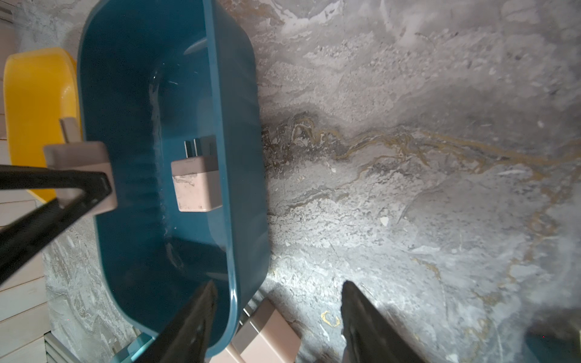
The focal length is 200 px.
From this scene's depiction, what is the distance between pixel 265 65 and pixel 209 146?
8.6 cm

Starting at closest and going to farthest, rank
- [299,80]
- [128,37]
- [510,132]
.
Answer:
[510,132] → [299,80] → [128,37]

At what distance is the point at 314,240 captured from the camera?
161 mm

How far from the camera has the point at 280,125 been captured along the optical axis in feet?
0.543

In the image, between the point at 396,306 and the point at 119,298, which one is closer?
the point at 396,306

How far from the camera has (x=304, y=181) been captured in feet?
0.525

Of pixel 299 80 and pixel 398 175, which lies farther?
pixel 299 80

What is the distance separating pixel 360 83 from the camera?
0.135 m

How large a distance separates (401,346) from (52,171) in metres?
0.175

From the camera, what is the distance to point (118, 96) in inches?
7.64

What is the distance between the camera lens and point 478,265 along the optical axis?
4.55 inches

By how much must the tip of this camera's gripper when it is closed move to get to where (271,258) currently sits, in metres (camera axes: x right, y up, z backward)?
(-0.010, -0.015, -0.086)

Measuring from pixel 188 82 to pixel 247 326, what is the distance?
21.4 centimetres

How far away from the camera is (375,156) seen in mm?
135

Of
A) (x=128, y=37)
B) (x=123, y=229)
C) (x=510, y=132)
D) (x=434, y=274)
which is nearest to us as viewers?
(x=510, y=132)

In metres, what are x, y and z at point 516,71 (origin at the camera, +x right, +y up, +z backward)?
(0.119, 0.051, -0.103)

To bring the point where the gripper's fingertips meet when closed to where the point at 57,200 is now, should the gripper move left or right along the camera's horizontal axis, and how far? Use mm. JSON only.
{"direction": "left", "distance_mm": 126}

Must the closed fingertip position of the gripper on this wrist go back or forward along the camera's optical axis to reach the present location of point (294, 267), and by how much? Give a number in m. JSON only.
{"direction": "forward", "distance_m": 0.076}

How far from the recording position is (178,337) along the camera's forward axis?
0.211 ft

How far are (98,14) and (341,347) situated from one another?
1.005ft

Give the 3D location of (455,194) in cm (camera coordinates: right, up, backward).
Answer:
(10.1, -0.8, -11.8)

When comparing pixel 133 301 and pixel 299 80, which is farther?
pixel 133 301

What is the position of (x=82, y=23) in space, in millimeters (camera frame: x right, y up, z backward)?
(-297, 218, -303)

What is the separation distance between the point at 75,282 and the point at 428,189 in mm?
599

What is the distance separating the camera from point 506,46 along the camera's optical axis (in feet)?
0.339

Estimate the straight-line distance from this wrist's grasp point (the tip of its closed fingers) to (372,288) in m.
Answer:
0.083

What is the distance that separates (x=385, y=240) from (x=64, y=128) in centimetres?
23.1
